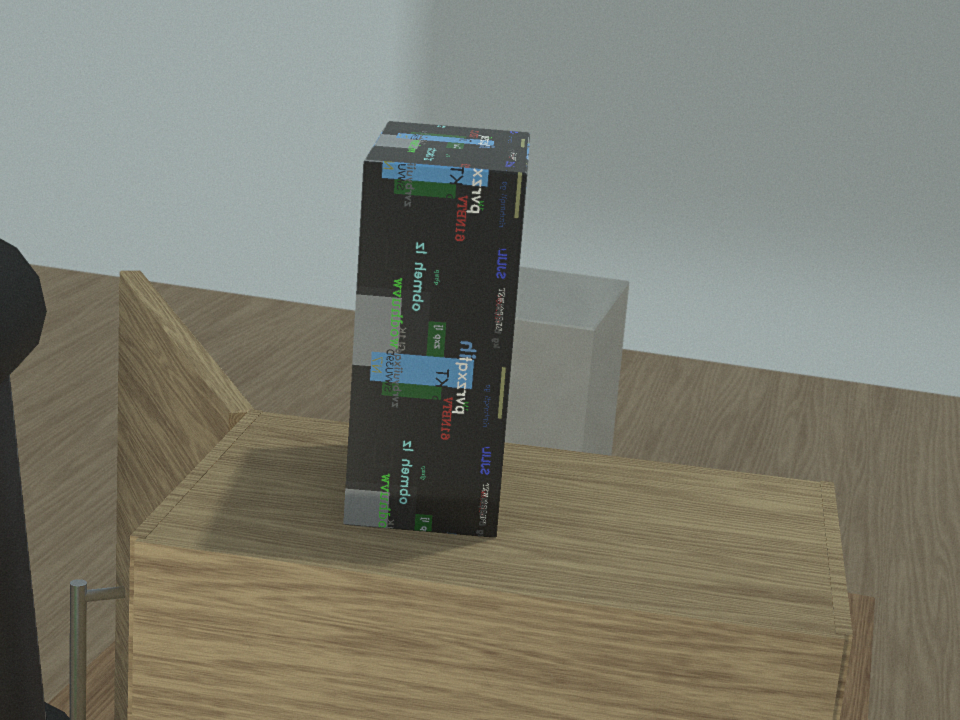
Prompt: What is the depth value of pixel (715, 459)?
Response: Approx. 422.7cm.

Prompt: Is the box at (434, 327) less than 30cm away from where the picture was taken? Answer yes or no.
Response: No.

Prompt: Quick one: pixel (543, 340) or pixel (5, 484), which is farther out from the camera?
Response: Pixel (543, 340).

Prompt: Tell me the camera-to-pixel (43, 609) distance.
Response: Approx. 314.1cm.

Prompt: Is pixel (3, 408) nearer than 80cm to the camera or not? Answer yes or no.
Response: No.

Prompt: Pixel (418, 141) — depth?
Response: Approx. 69.3cm.

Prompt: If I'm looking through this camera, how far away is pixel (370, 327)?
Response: Approx. 66.2cm.

